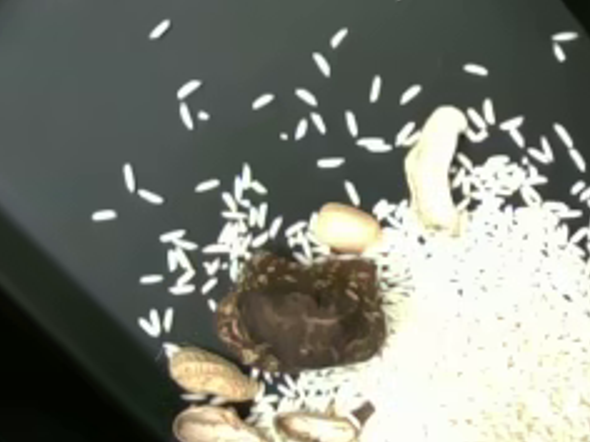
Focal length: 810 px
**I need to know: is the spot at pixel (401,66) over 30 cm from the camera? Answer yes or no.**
No

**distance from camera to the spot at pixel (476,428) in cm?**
The depth is 22.6 cm.

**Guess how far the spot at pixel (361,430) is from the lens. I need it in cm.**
I'd estimate 23.1 cm.

